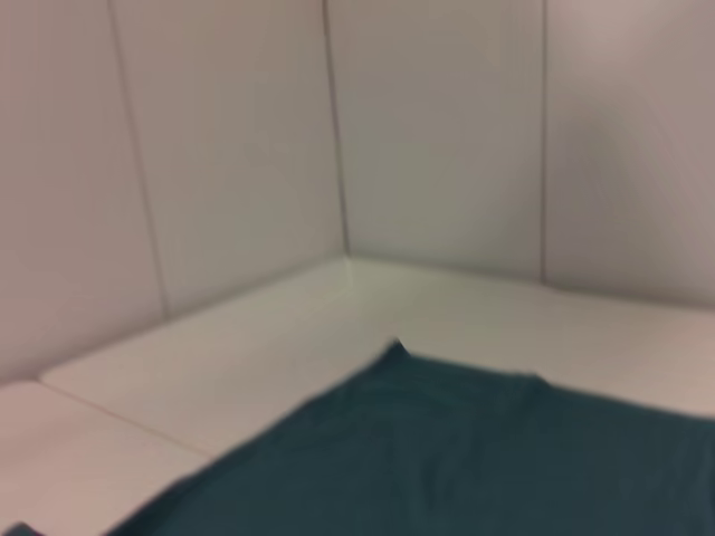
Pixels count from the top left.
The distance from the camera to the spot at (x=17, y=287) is 82 cm.
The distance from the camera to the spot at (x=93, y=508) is 54 cm.
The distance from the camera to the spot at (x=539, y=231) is 99 cm.
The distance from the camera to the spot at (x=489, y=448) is 57 cm.
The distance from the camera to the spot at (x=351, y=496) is 53 cm.
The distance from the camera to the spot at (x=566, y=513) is 49 cm.
